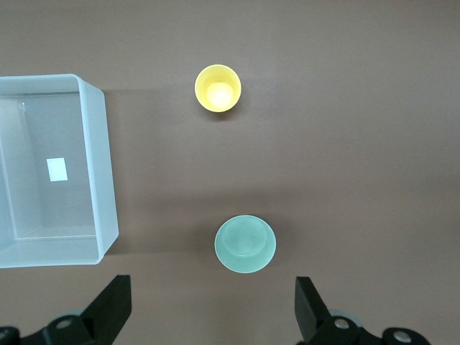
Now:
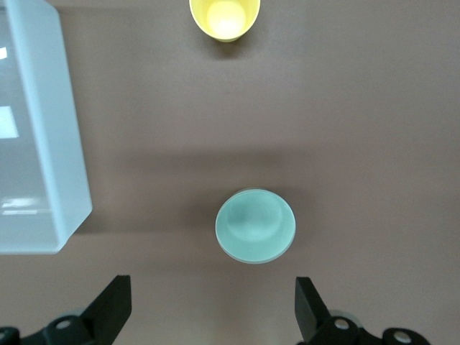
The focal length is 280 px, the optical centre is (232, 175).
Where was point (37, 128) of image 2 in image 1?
[90, 173]
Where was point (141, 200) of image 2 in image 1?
[157, 226]
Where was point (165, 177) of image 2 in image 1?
[176, 208]
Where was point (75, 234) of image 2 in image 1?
[107, 254]
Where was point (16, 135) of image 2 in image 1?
[66, 178]
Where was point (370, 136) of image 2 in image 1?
[329, 172]
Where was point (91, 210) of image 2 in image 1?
[118, 235]
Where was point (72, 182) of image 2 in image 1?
[108, 212]
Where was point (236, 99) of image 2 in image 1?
[228, 149]
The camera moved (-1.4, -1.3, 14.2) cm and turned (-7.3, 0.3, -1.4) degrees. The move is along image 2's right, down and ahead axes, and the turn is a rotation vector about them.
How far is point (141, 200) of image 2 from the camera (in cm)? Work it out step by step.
Match in image 1: (157, 226)
Lens distortion: small
Without the rotation = (157, 226) rotated by (7.3, -0.3, 1.4) degrees = (156, 188)
Disparity in x = 156 - 141 = 15 px
Pixels from centre = 156 - 232 = -76 px
Depth = (focal length * move right - pixels from centre * move ahead) / disparity = (280 * (-1.4) - (-76) * 14.2) / 15 = (-392 - (-1079.2)) / 15 = 687.2 / 15 = 45.8 cm
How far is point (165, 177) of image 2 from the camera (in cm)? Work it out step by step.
Match in image 1: (176, 208)
Lens distortion: small
Without the rotation = (176, 208) rotated by (7.3, -0.3, 1.4) degrees = (174, 171)
Disparity in x = 174 - 165 = 9 px, too small to triangulate
Depth by eye ≈ 44.4 cm
